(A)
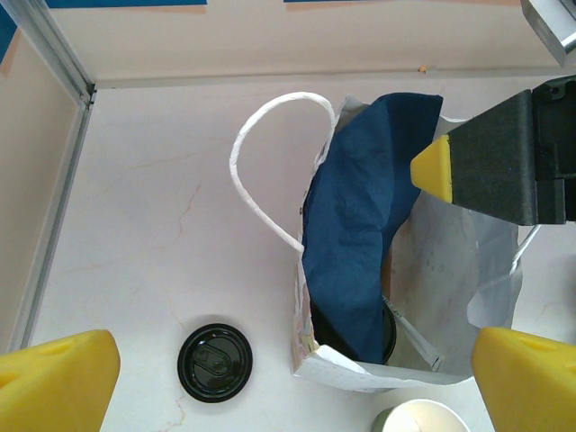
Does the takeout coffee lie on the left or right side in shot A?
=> Right.
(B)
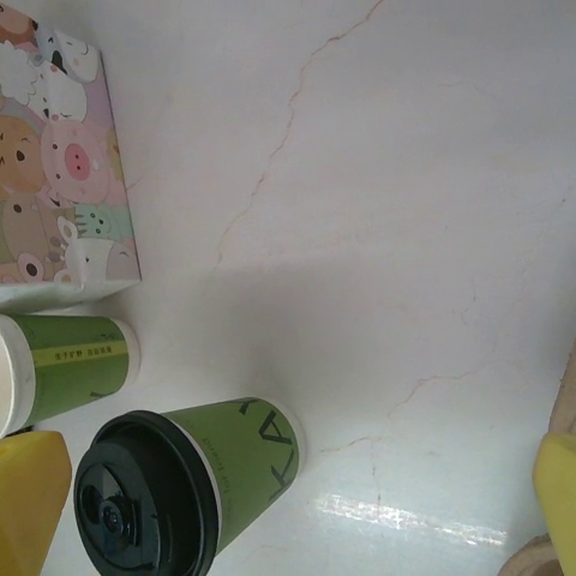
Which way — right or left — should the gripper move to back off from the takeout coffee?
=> Right.
